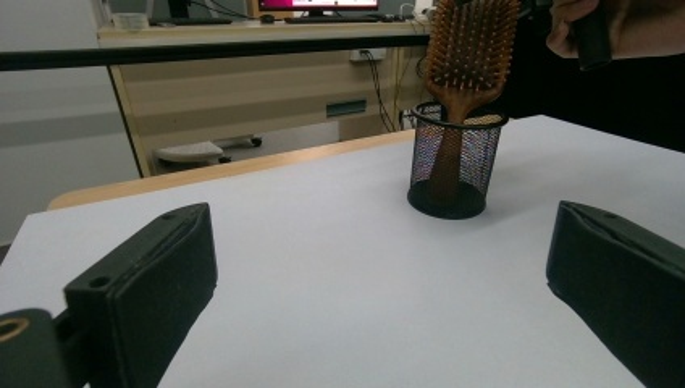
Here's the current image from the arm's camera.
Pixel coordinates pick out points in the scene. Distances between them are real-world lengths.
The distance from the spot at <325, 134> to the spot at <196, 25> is 107.3 cm.
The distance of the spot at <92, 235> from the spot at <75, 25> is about 106.2 cm.
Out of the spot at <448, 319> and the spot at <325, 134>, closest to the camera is the spot at <448, 319>.
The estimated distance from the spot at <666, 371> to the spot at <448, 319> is 18.1 cm.
